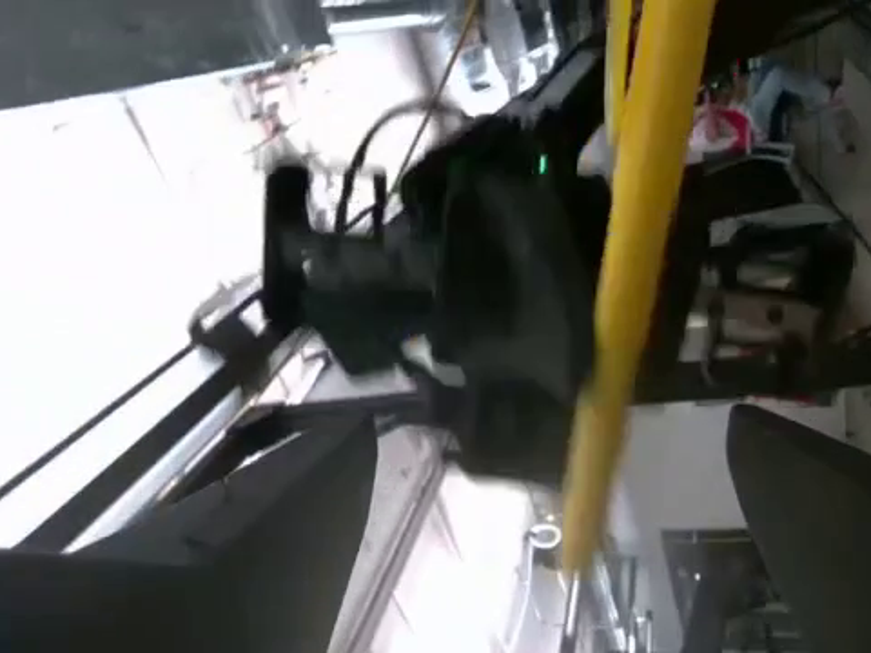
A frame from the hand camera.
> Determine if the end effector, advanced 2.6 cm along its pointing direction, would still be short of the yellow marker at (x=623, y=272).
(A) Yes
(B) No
(B)
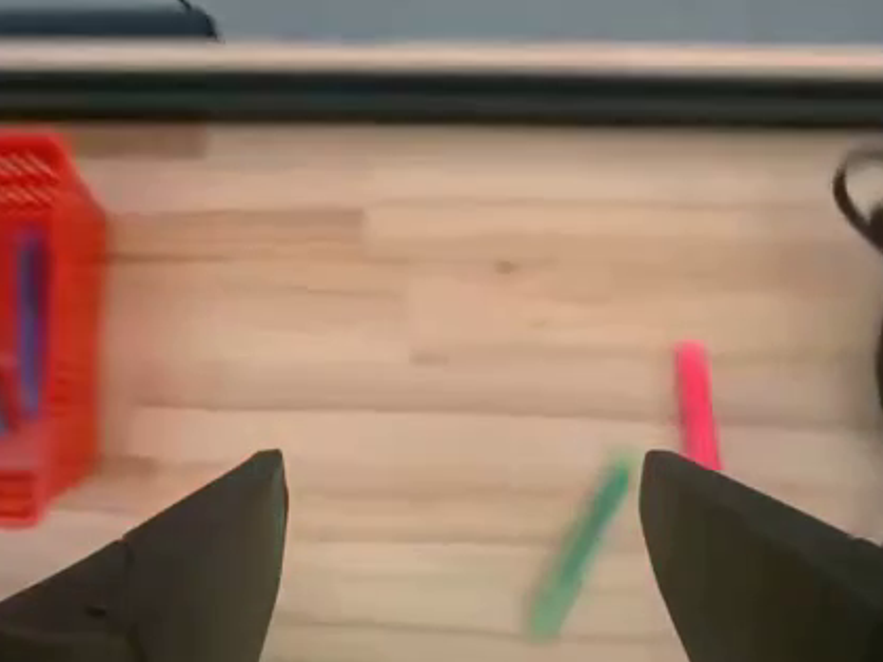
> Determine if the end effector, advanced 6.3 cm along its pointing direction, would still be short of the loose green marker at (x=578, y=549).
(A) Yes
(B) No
(A)
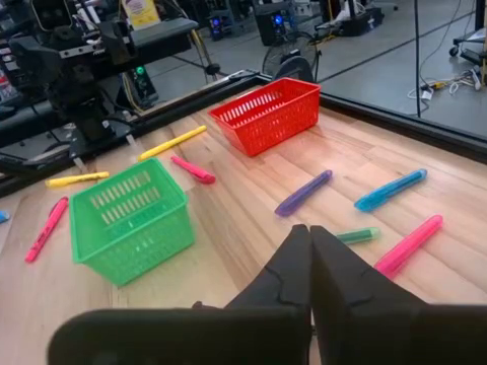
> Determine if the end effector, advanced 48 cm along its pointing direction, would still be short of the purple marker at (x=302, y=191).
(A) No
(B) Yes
(A)
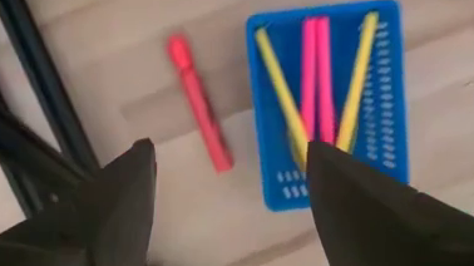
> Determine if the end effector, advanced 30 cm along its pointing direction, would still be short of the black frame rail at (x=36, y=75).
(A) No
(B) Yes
(A)
